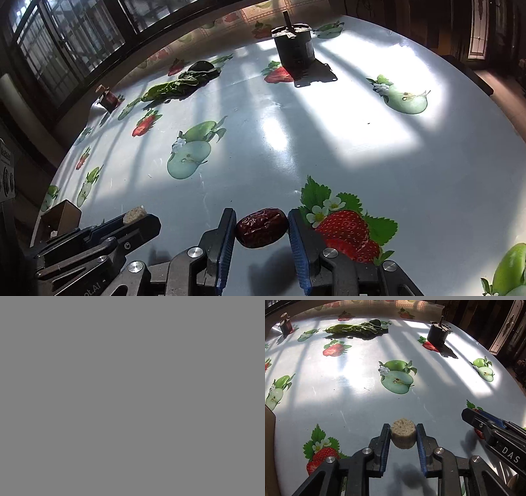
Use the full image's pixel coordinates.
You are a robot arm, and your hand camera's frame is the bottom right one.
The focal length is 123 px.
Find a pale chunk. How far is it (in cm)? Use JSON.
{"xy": [403, 435], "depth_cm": 10.6}
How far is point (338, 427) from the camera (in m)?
0.149
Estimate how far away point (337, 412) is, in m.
0.161
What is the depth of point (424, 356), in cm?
28.5
